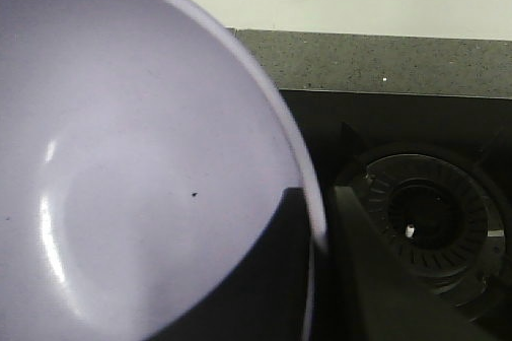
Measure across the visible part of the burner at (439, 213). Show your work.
Actual span: about 16.8 cm
Opposite edges: (379, 147), (506, 287)
Apparent span = sqrt((506 - 379)^2 + (287 - 147)^2) = 189 px
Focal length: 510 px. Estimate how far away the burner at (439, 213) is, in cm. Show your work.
Distance = focal length * actual span / apparent span = 510 * 16.8 / 189 = 45.3 cm
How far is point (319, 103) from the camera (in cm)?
57.1
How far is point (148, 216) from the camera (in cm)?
15.3
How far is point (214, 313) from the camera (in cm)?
6.8
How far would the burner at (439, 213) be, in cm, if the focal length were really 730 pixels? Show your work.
Distance = focal length * actual span / apparent span = 730 * 16.8 / 189 = 64.9 cm
